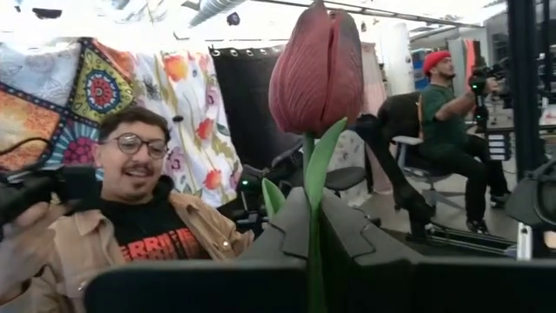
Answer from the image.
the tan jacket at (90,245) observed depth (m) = 0.664
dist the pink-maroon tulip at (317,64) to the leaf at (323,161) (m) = 0.037
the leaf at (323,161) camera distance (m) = 0.101
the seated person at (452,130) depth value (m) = 2.217
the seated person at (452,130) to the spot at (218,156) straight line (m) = 1.837
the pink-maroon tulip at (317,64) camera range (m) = 0.106
